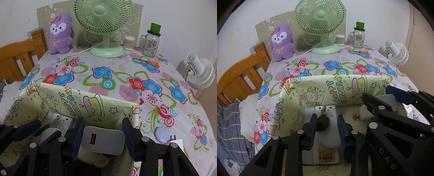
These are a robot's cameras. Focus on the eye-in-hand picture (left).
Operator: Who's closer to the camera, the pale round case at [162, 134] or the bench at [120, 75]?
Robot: the pale round case
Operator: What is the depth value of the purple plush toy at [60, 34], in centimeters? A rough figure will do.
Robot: 39 cm
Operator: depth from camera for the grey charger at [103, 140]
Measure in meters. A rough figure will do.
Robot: 0.09 m
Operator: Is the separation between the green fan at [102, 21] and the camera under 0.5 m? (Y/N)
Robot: Y
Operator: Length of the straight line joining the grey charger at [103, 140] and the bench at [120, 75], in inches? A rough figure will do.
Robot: 11 in
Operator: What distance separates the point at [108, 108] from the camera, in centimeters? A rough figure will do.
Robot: 14 cm
